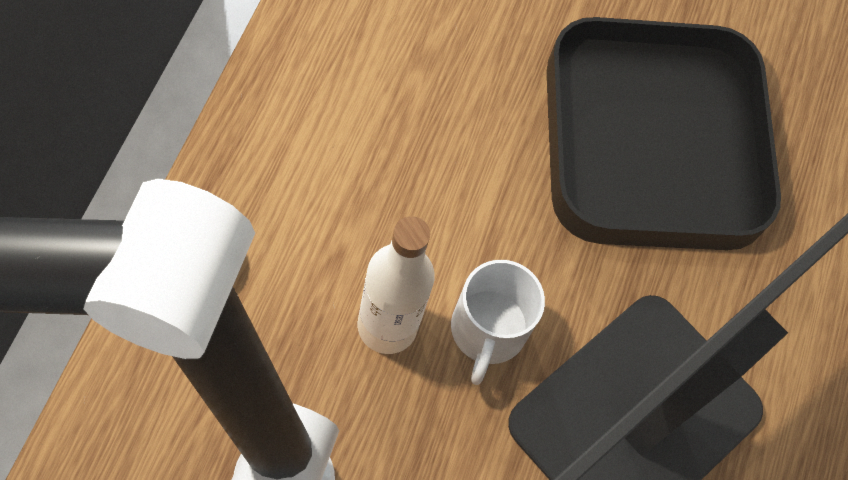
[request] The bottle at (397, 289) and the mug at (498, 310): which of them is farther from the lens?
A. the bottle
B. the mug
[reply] B
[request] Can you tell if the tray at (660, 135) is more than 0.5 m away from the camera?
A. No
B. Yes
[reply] B
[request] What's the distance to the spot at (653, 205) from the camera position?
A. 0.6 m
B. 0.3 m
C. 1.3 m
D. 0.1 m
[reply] C
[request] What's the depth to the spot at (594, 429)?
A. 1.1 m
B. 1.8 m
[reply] A
